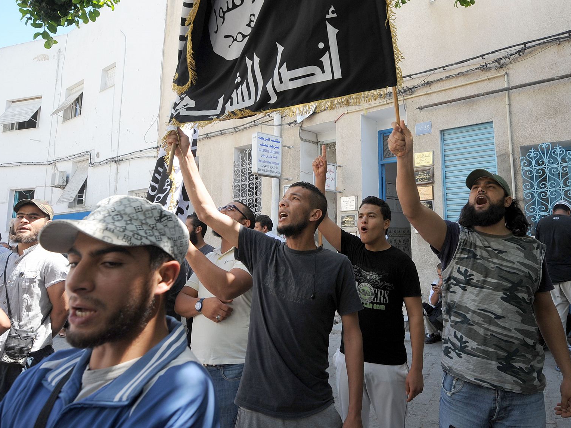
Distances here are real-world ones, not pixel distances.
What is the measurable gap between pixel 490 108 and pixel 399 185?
621 cm

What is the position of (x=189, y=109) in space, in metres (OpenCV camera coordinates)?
(-0.80, -0.87, 3.58)

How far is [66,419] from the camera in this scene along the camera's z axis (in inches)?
48.7

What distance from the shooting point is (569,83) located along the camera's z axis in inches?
274

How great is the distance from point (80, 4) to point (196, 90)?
2.46m

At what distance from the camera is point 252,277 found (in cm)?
293

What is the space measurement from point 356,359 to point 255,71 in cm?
224

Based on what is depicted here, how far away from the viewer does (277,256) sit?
2734mm

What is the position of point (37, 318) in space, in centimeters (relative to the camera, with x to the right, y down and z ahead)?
(-185, 78, 320)

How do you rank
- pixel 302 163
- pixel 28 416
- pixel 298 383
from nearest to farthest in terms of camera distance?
1. pixel 28 416
2. pixel 298 383
3. pixel 302 163

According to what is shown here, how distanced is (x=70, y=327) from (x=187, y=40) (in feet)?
9.52

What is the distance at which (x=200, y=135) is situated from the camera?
12802 millimetres

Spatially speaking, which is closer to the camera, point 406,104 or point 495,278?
point 495,278

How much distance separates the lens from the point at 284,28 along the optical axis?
3264 mm

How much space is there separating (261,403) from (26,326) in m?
1.96

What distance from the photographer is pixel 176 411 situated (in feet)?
3.88

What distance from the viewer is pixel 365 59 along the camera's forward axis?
290 centimetres

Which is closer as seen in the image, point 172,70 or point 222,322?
point 222,322

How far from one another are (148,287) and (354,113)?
8.68m

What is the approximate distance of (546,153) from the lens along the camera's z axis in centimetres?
718

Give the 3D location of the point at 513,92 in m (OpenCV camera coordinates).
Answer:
(3.96, -2.11, 7.51)

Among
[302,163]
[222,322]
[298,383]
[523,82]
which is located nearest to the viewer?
[298,383]

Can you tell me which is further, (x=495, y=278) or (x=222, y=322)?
(x=222, y=322)
